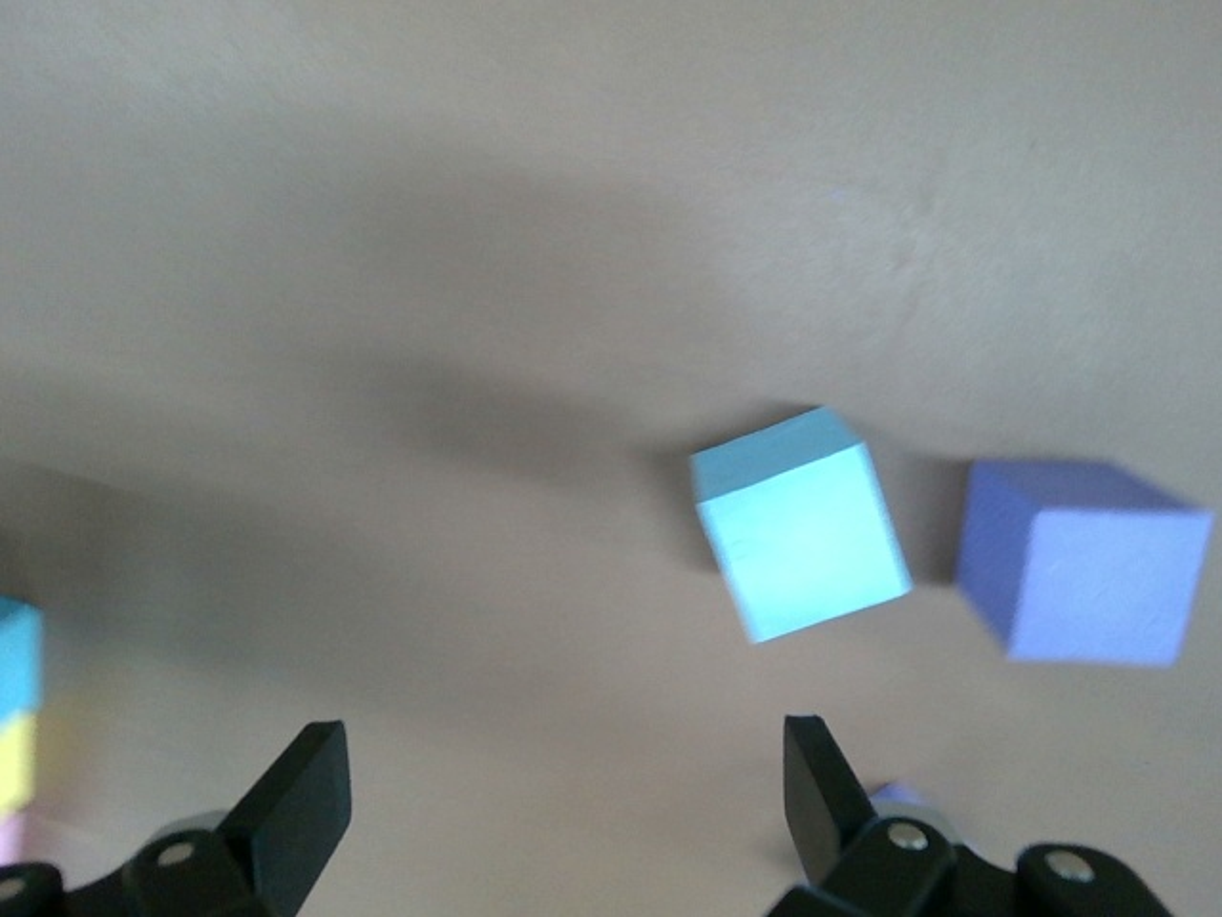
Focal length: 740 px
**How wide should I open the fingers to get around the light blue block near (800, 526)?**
Something like 6.3 cm.

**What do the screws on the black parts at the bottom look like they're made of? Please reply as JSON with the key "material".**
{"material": "metal"}

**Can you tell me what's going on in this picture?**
A black two-fingered gripper is held over a plain greyish surface with several colourful blocks on it.

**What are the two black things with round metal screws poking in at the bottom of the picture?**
Gripper fingers

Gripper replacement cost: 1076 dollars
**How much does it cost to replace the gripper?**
1076 dollars

